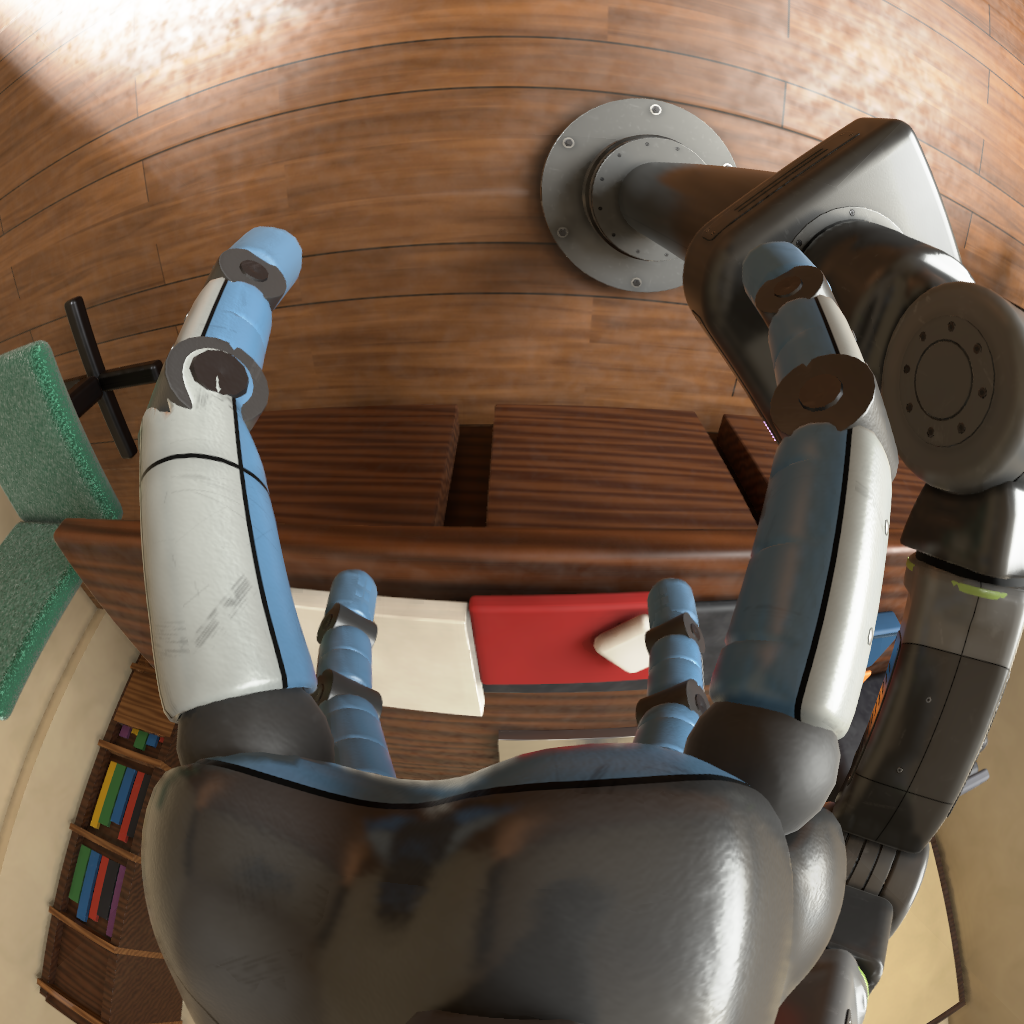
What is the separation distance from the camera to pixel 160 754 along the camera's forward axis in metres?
1.844

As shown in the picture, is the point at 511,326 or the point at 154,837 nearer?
the point at 154,837

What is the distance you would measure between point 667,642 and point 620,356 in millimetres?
1186

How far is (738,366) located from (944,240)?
0.248 metres

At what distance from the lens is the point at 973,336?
14.7 centimetres

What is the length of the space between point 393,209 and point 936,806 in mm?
1301

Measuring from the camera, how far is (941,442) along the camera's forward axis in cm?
17.8

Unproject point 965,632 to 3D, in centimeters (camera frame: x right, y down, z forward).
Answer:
(24.2, 6.4, 17.0)

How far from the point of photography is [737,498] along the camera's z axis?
0.825 m

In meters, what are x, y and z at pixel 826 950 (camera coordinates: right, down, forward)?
(0.153, 0.213, 0.126)

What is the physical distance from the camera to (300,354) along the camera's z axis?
3.947ft

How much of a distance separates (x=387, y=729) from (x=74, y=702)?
2.339m

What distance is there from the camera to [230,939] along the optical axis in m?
0.023

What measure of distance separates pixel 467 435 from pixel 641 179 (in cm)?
67.9

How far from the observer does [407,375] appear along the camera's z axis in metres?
1.258

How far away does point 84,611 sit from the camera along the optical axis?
1994mm

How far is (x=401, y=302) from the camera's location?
44.08 inches

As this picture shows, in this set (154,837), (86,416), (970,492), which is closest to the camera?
(154,837)

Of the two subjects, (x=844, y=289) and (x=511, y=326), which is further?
(x=511, y=326)

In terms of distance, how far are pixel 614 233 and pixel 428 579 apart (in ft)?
2.602

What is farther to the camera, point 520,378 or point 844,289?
point 520,378

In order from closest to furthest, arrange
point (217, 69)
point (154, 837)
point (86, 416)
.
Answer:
point (154, 837) < point (217, 69) < point (86, 416)

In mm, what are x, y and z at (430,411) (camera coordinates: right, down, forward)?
(-181, -224, 1044)
